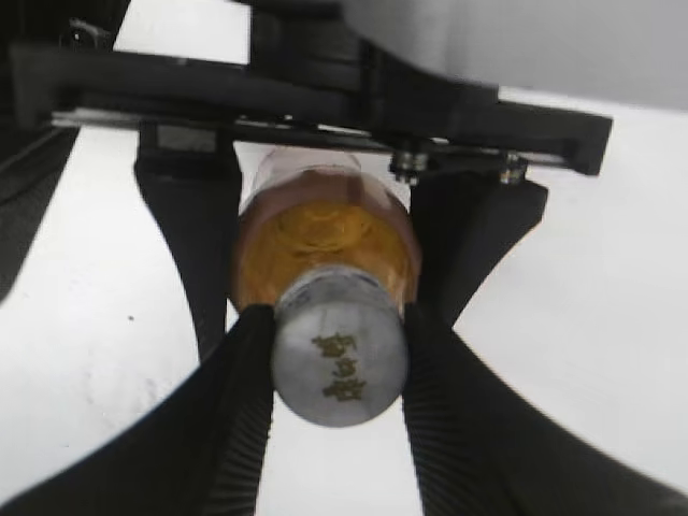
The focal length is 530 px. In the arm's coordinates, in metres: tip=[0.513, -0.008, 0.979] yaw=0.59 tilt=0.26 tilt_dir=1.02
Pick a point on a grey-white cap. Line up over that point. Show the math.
Grey-white cap: at (342, 360)
Going straight down, the gripper lands at: (341, 349)
Gap right in the picture ≈ -0.002 m
Gap up in the picture ≈ 0.005 m (measured parallel to the ground, though from here the point appears below the landing spot)
Picture right, in the arm's axes = (cos(yaw), sin(yaw)) = (cos(0.59), sin(0.59)) = (0.831, 0.556)
Picture up, in the arm's axes = (-sin(yaw), cos(yaw)) = (-0.556, 0.831)
Move = gap right × picture right + gap up × picture up = -0.002 × (0.831, 0.556) + 0.005 × (-0.556, 0.831) = (-0.004, 0.003) m
Goal = tip + move = (0.513, -0.008) + (-0.004, 0.003) = (0.509, -0.005) m
Length of the move = √((-0.004)² + 0.003²) = 0.005 m
Already lined up (within 0.02 m)? 0.005 < 0.02, so yes
